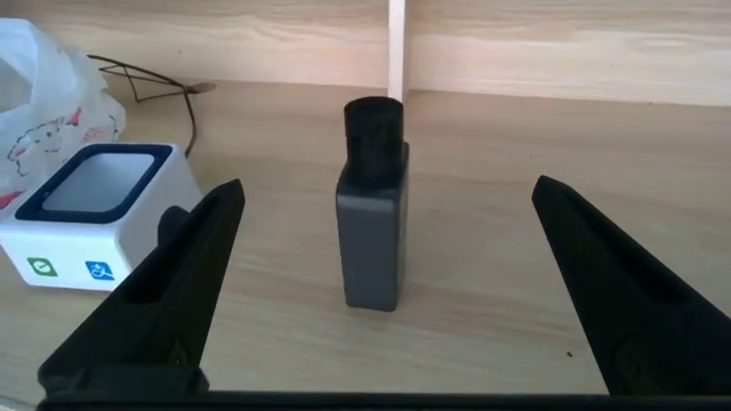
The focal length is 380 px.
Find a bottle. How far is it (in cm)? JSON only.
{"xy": [371, 234], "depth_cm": 21.2}
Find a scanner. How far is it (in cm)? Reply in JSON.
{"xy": [87, 210], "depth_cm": 26.5}
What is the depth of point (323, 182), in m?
0.39
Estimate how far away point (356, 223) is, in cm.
20.7
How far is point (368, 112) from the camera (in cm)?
18.9
